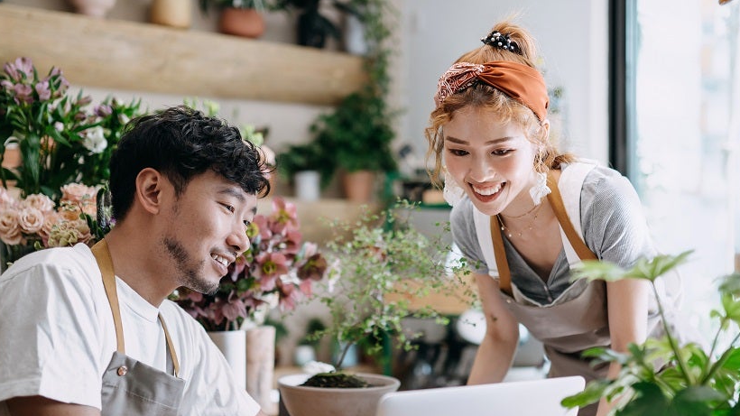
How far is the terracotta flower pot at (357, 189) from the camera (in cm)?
506.6
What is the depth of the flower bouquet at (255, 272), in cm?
203.7
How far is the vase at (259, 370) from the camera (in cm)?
219.9
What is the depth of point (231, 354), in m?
2.04
